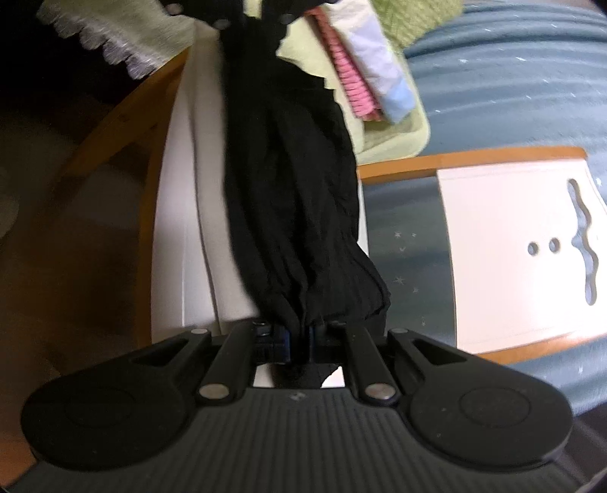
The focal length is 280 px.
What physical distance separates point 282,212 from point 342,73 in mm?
478

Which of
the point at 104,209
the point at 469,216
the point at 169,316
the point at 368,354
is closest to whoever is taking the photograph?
the point at 368,354

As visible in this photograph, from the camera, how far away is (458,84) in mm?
715

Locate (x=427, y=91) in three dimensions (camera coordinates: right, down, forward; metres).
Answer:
(0.435, -0.502, 0.769)

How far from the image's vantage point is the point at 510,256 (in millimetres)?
366

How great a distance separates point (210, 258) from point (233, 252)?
1.1 cm

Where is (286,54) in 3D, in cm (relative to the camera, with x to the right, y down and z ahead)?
(-1.5, -29.2, 36.7)

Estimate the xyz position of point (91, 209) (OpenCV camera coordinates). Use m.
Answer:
(-0.503, -0.083, 0.557)

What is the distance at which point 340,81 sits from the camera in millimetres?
497

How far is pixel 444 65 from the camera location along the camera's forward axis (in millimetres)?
732

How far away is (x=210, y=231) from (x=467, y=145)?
2.822 feet

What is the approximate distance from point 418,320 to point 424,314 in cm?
2.2

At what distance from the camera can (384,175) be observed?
0.46m

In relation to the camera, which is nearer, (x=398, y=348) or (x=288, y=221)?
(x=398, y=348)

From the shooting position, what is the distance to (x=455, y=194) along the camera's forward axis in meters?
0.42

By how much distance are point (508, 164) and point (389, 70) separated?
300mm

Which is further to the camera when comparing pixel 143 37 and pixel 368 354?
pixel 143 37

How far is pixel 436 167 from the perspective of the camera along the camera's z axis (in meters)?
0.43

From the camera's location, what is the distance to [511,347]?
0.34m

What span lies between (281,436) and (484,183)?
1.649ft

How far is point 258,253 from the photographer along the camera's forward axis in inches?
4.85

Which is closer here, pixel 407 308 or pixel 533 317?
pixel 533 317

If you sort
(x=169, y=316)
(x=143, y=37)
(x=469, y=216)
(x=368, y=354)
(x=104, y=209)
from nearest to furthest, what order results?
(x=368, y=354), (x=169, y=316), (x=143, y=37), (x=469, y=216), (x=104, y=209)
